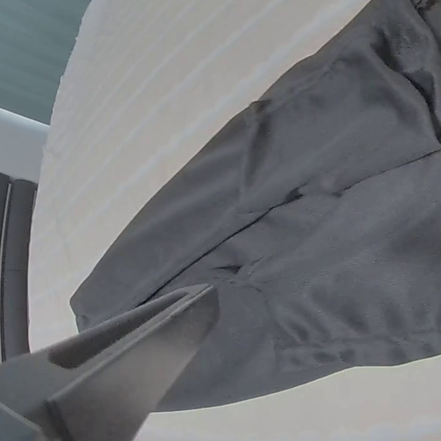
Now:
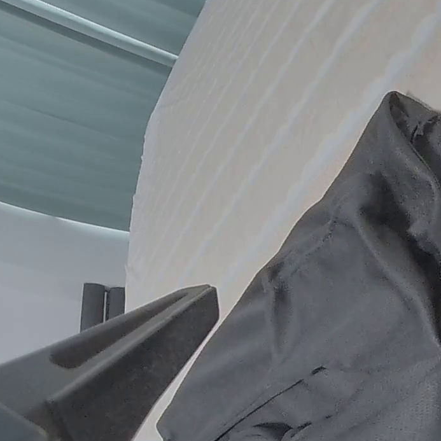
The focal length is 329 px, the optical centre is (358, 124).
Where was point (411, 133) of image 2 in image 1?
[416, 4]
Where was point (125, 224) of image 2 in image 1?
[44, 108]
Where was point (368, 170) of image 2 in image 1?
[374, 25]
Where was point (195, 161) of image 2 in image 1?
[154, 33]
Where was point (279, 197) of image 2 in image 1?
[262, 56]
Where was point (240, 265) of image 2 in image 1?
[203, 121]
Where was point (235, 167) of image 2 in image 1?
[209, 34]
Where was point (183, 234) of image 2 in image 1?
[129, 102]
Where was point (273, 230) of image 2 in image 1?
[250, 84]
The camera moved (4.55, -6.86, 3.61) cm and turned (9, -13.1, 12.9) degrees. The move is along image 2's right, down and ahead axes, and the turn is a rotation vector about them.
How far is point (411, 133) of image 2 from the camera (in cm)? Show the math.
Match in image 1: (416, 4)
Lens distortion: too large to triangulate
Depth ≈ 18.8 cm
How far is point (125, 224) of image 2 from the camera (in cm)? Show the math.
Match in image 1: (44, 108)
Lens distortion: too large to triangulate
Depth ≈ 215.8 cm
